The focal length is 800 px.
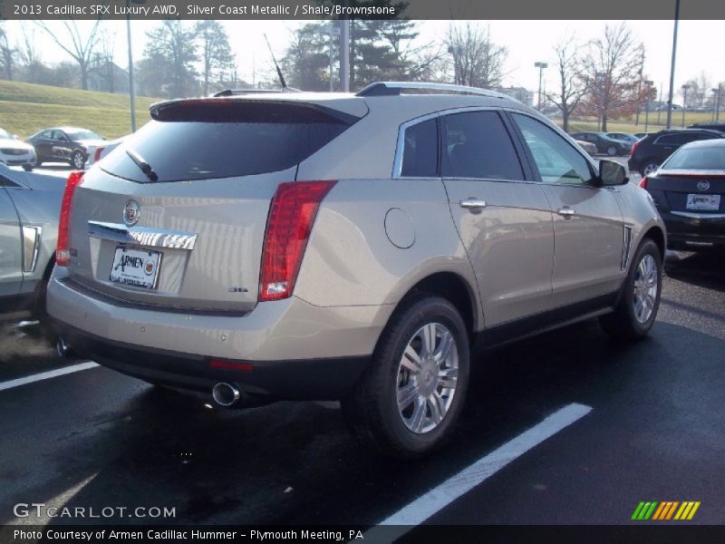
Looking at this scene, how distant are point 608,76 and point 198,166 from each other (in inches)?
2191

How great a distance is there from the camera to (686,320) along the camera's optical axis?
6.87 m

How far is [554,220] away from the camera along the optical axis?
4.86m

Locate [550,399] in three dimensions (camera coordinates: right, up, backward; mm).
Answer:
(1145, -775, -4875)

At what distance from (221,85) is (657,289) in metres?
67.0

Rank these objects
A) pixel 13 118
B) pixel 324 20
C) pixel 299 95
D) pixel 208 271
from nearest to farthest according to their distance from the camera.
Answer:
1. pixel 208 271
2. pixel 299 95
3. pixel 324 20
4. pixel 13 118

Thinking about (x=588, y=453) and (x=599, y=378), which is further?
(x=599, y=378)

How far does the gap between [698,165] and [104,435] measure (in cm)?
758

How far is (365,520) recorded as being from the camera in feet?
11.0

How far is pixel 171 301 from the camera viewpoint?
11.6 ft

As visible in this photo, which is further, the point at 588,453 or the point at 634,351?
the point at 634,351

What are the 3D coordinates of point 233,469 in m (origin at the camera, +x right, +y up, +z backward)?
(-0.62, -0.95, -3.85)

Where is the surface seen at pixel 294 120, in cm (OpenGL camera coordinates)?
(-32, 71, -374)

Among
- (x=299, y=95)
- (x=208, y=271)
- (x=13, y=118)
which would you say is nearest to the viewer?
(x=208, y=271)

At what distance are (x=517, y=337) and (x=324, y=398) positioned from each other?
1.60 metres

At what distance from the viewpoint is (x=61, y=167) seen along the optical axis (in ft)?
104

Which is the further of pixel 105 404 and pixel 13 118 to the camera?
pixel 13 118

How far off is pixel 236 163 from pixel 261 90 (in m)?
1.24

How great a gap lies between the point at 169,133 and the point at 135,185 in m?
0.41

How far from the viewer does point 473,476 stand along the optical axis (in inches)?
149

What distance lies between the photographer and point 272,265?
3354mm

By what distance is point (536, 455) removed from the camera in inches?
158

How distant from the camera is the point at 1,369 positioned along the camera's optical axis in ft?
18.0
